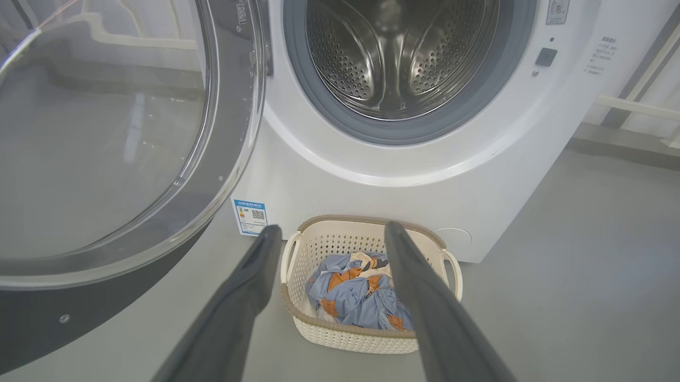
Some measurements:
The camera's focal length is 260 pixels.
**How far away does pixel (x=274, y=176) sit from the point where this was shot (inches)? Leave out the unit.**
19.1

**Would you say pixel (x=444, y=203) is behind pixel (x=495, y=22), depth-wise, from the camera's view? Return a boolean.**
True

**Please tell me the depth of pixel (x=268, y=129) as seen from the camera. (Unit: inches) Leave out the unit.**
16.7

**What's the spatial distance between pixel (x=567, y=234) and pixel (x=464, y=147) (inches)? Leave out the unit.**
22.2

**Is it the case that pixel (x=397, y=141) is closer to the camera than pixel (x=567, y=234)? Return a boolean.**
True

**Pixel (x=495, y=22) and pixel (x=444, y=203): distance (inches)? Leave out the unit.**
11.5

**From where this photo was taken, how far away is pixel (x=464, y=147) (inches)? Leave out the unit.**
16.8

